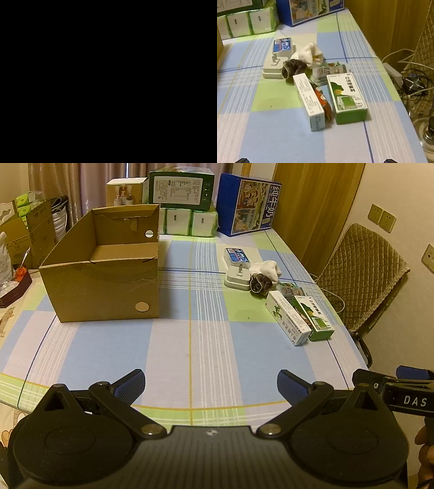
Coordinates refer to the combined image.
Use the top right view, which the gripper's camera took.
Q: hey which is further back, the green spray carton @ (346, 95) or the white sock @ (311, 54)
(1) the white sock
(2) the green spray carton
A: (1) the white sock
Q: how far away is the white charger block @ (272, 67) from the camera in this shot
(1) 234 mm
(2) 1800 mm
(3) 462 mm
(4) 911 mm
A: (3) 462 mm
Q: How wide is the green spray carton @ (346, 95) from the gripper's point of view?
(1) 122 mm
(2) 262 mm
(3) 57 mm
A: (3) 57 mm
